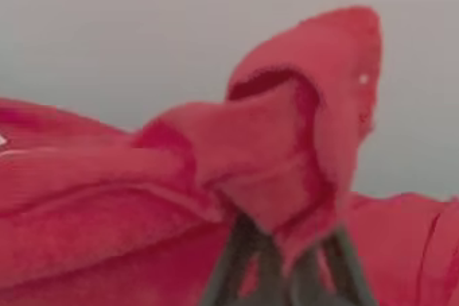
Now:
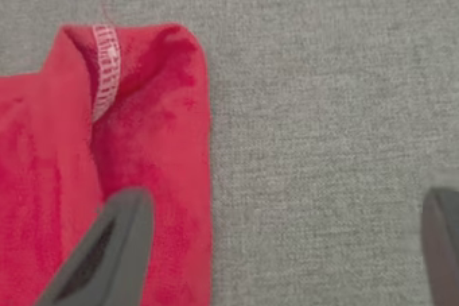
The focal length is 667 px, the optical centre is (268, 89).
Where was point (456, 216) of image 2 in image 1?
moved
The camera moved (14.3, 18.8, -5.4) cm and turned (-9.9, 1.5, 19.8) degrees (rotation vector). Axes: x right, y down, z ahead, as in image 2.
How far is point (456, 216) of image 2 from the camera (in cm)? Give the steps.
In image 1: it moved, so can't triangulate
Estimated depth ~ 9.7 cm
